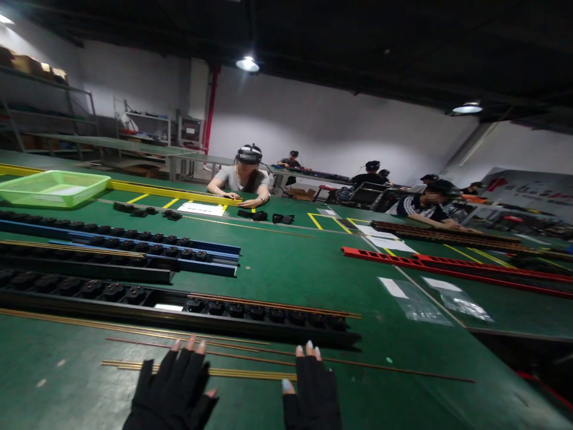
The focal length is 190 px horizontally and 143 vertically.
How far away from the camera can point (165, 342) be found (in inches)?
12.66

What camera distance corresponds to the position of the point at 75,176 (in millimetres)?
850

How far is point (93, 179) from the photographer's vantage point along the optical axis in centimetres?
86.5

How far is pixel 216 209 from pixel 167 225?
31.8 cm

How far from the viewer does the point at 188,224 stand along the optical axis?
77.8cm

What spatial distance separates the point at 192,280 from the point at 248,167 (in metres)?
1.182

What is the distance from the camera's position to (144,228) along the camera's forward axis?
25.45 inches

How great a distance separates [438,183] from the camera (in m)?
2.135

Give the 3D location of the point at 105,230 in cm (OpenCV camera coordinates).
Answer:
(-57.5, 6.6, 50.7)

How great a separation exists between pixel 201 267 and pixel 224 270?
0.066 metres

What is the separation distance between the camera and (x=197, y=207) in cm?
95.5

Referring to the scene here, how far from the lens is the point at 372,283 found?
0.688m

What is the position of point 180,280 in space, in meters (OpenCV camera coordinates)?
(-0.288, 0.238, 0.466)

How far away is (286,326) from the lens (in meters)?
0.386

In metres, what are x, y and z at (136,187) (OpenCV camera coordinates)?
(-0.844, -0.204, 0.925)
